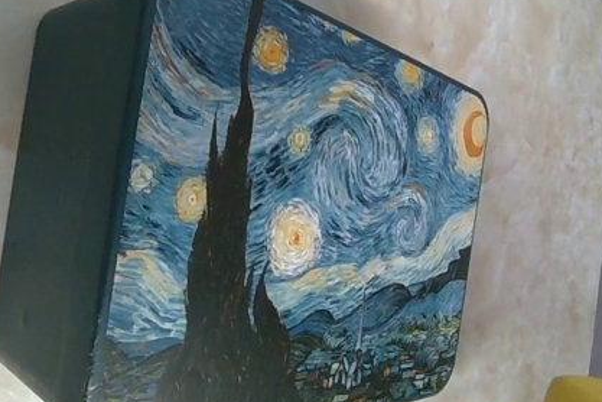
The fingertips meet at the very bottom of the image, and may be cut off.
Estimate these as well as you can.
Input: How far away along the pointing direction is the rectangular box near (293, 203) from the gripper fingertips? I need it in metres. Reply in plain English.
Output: 0.080 m in the pointing direction.
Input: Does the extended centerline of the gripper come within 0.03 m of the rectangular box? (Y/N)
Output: Y
